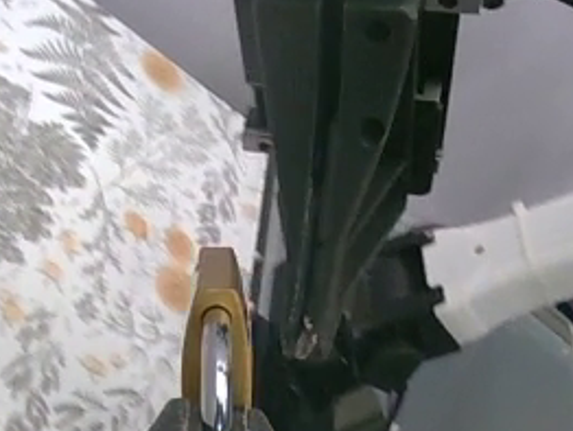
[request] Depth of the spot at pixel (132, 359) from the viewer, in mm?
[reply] ~553 mm
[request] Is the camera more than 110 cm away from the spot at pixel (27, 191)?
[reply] No
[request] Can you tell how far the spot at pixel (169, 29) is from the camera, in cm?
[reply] ~77.8 cm
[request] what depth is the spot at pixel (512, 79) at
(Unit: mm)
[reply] ~824 mm
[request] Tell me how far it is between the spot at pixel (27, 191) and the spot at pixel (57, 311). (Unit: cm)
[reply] ~8.8 cm
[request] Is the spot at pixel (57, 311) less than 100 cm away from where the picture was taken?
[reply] Yes
